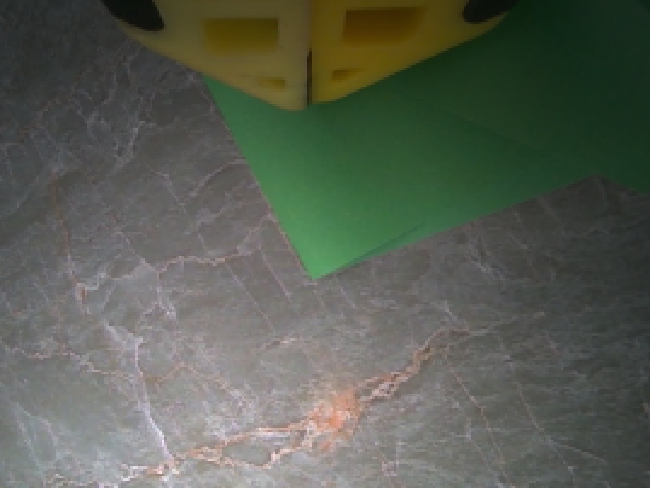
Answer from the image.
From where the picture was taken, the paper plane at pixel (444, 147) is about 88 millimeters away.
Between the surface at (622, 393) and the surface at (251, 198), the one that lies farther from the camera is the surface at (251, 198).
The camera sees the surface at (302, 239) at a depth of 105 millimeters.
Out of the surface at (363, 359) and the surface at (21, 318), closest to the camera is the surface at (363, 359).
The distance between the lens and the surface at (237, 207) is 112 millimeters.
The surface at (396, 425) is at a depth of 109 millimeters.
